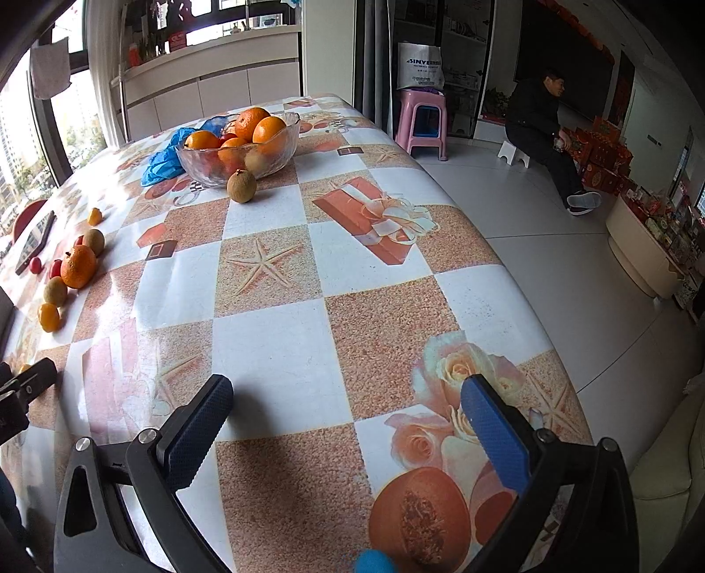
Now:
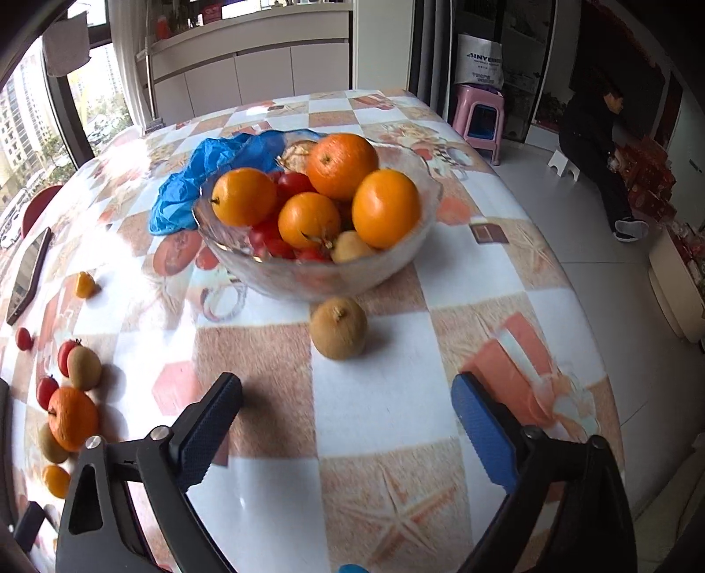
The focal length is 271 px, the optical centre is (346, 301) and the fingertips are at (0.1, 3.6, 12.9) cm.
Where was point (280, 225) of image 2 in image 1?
[218, 153]
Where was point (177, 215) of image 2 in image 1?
[162, 170]
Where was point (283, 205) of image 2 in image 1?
[220, 146]
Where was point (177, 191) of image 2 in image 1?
[162, 156]
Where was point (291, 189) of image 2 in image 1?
[225, 139]
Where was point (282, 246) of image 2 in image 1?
[219, 164]
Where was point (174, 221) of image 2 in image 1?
[159, 174]
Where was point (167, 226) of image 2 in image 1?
[154, 179]
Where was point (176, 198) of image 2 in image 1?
[161, 160]
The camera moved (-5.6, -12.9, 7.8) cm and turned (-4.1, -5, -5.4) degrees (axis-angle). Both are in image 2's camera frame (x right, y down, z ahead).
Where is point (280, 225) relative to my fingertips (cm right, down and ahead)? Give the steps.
In image 1: (218, 153)
Lens distortion: too large to triangulate
Estimated depth ~ 13.5 cm
Right of the camera ~ -3.4 cm
Down from the camera ~ -3.9 cm
From the fingertips = (right, down, depth) - fingertips = (-3.4, -3.9, 13.5) - (0.1, 3.6, 12.9) = (-3.5, -7.5, 0.6) cm
Would the fingertips close on that exact spot? no
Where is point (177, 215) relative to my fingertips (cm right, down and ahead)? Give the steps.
In image 1: (162, 170)
Lens distortion: too large to triangulate
Estimated depth ~ 16.8 cm
Right of the camera ~ -12.7 cm
Down from the camera ~ -6.5 cm
From the fingertips = (right, down, depth) - fingertips = (-12.7, -6.5, 16.8) - (0.1, 3.6, 12.9) = (-12.8, -10.1, 3.9) cm
Would the fingertips close on that exact spot? no
